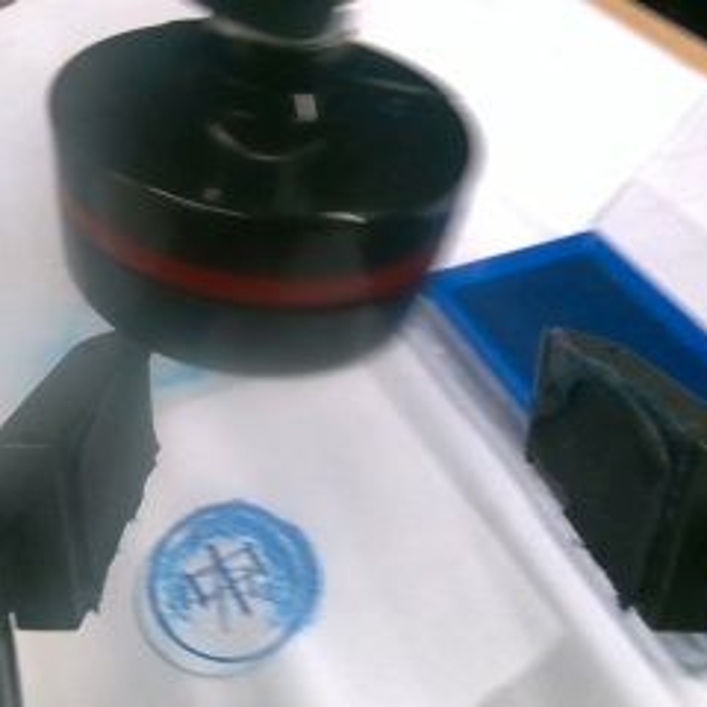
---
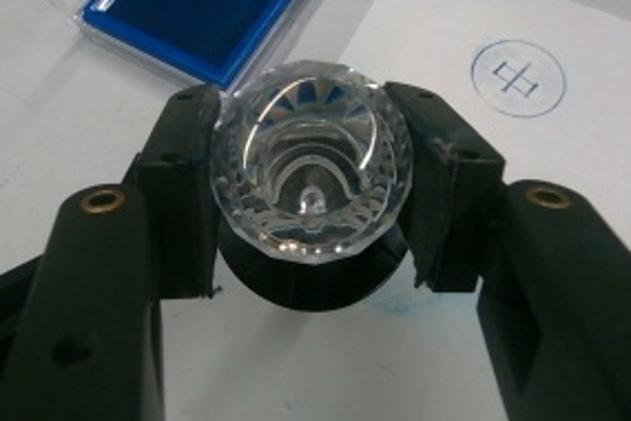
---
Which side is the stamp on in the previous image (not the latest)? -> left
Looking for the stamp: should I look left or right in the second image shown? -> right
